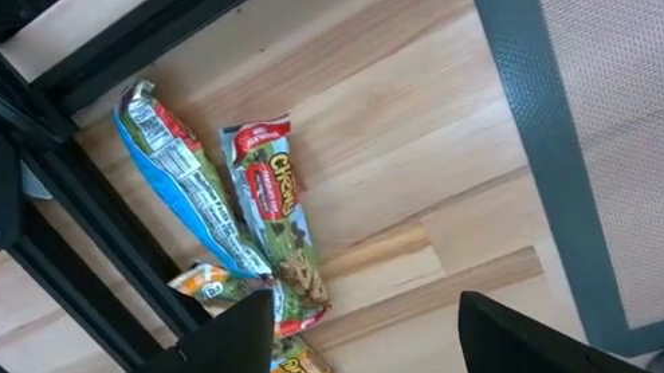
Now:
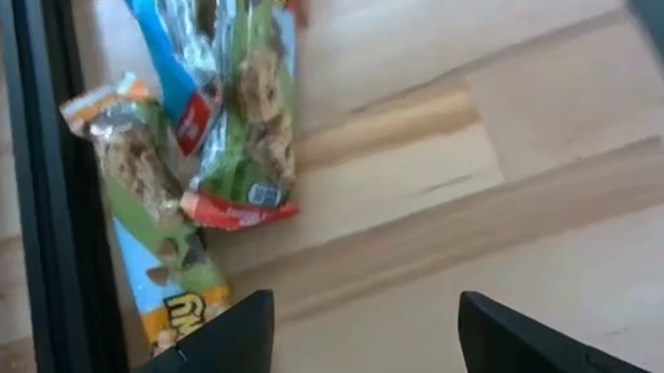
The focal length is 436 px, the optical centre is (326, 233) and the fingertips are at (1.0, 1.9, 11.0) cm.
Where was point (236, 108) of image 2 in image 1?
[285, 281]
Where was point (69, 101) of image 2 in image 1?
[172, 279]
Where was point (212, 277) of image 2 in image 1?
[299, 350]
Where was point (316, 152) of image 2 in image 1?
[333, 269]
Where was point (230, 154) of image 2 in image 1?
[291, 305]
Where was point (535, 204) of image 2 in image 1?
[462, 285]
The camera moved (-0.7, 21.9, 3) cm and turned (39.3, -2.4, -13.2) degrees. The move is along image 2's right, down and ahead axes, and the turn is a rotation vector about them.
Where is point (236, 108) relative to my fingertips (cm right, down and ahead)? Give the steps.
Same point in image 1: (285, 281)
Lens distortion: small
Corrected for the turn = (285, 281) rotated by (-39.3, 2.4, 13.2) degrees = (233, 657)
Parallax in y = 657 - 108 = 549 px
Pixels from centre = 657 - 233 = 424 px
Depth = (focal length * move down - pixels from centre * move ahead) / parallax = (436 * 21.9 - 424 * 3) / 549 = (9548.4 - 1272) / 549 = 8276.4 / 549 = 15.1 cm
Right of the camera = (x - centre x) * depth / focal length = (236 - 326) * 15.1 / 436 = -3.1 cm
Down from the camera = (y - centre y) * depth / focal length = (108 - 233) * 15.1 / 436 = -4.3 cm
From the fingertips = (right, down, depth) - fingertips = (-3.1, -4.3, 15.1) - (1.0, 1.9, 11.0) = (-4.1, -6.2, 4.1) cm
Between the fingers? no
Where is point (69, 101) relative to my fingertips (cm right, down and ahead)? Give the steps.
Same point in image 1: (172, 279)
Lens distortion: small
Corrected for the turn = (172, 279) rotated by (-39.3, 2.4, 13.2) degrees = (90, 607)
Parallax in y = 607 - 101 = 506 px
Pixels from centre = 607 - 233 = 374 px
Depth = (focal length * move down - pixels from centre * move ahead) / parallax = (436 * 21.9 - 374 * 3) / 506 = (9548.4 - 1122) / 506 = 8426.4 / 506 = 16.7 cm
Right of the camera ~ -10.0 cm
Down from the camera ~ -5.1 cm
From the fingertips = (right, down, depth) - fingertips = (-10.0, -5.1, 16.7) - (1.0, 1.9, 11.0) = (-11.0, -7.0, 5.7) cm
Between the fingers? no
